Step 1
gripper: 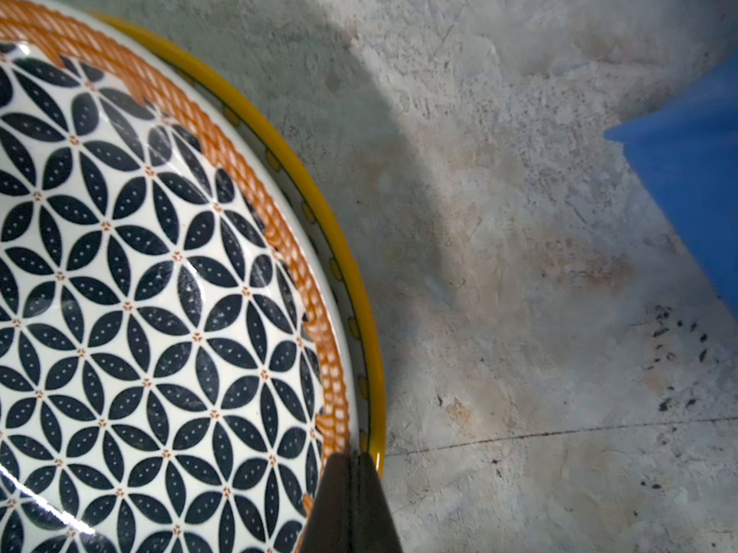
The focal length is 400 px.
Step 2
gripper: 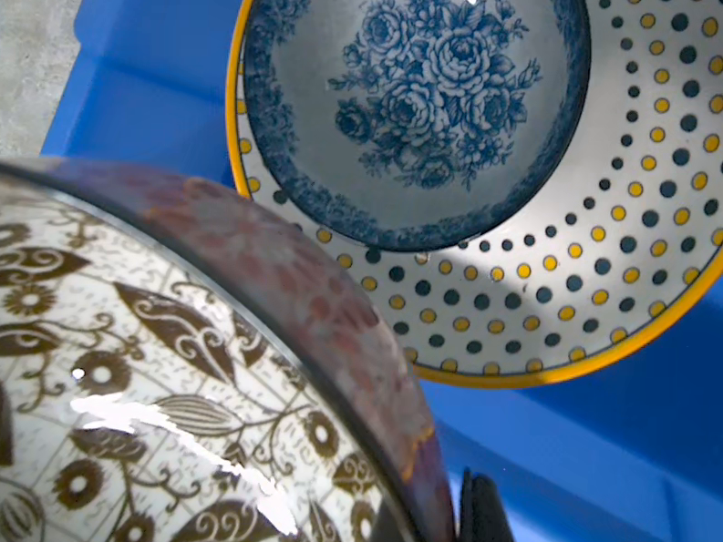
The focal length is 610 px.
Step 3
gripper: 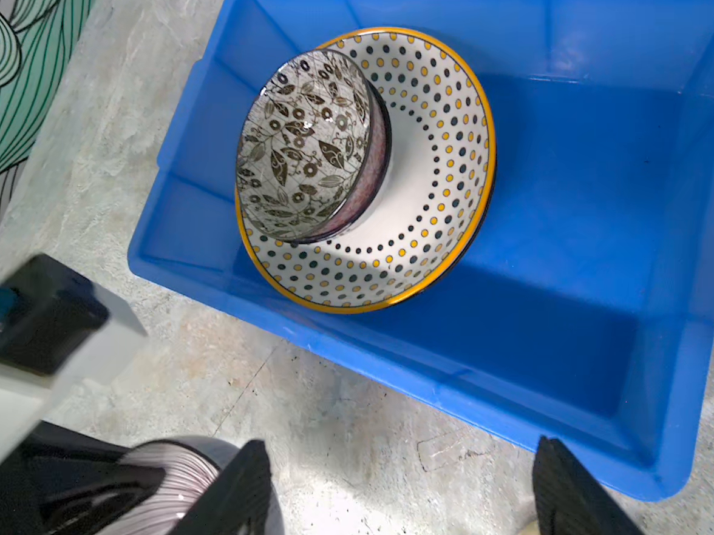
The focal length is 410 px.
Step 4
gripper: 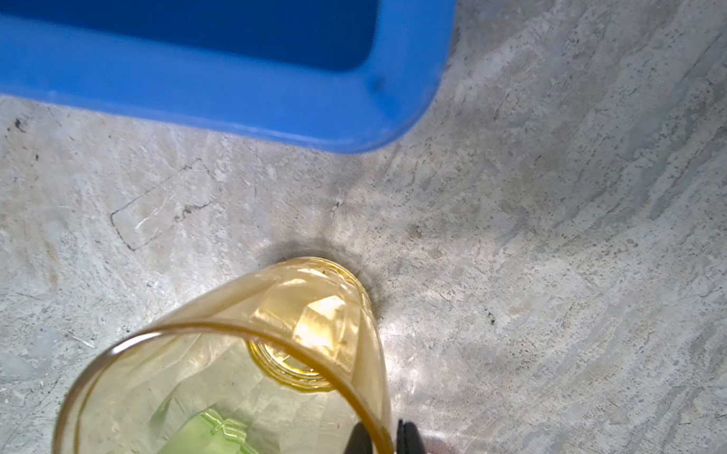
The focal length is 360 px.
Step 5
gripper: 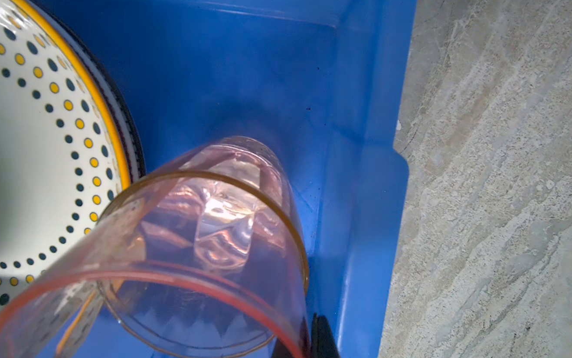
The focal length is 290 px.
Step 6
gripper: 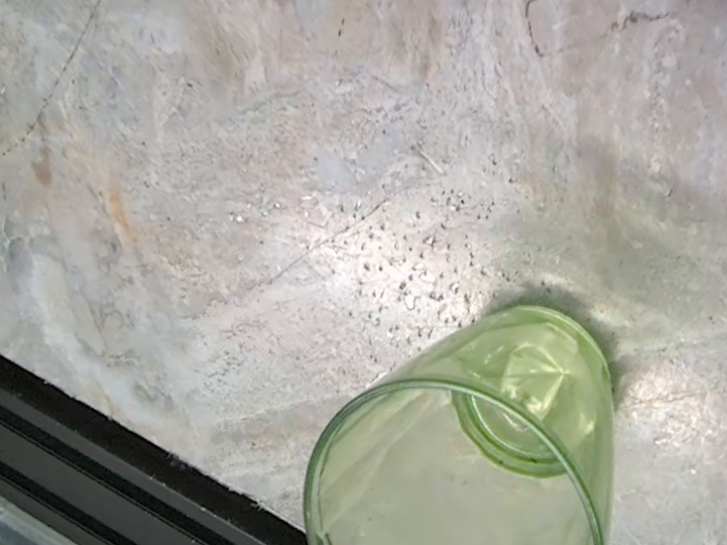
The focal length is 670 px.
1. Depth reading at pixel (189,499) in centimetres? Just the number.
35.4
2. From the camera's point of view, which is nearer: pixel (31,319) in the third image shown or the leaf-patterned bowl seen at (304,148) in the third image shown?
pixel (31,319) in the third image shown
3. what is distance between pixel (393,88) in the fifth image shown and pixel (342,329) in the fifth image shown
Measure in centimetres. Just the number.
9.2
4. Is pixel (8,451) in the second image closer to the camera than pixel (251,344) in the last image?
Yep
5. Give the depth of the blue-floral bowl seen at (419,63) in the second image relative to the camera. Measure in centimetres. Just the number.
23.0
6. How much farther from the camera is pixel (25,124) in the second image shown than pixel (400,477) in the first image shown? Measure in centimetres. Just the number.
23.8
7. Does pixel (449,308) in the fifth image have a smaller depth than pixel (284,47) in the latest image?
Yep
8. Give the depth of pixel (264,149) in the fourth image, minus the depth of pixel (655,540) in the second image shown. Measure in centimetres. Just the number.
-3.3
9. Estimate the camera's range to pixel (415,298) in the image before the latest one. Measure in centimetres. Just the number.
22.7
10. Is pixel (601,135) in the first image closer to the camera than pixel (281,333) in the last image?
Yep
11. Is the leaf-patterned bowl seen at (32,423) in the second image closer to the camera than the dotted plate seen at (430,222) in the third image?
Yep
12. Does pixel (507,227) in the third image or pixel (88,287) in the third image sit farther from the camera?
pixel (507,227) in the third image
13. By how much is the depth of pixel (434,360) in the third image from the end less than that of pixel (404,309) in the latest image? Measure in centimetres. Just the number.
10.3
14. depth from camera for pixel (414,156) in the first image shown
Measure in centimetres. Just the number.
12.4
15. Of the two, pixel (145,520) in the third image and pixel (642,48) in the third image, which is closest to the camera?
pixel (145,520) in the third image
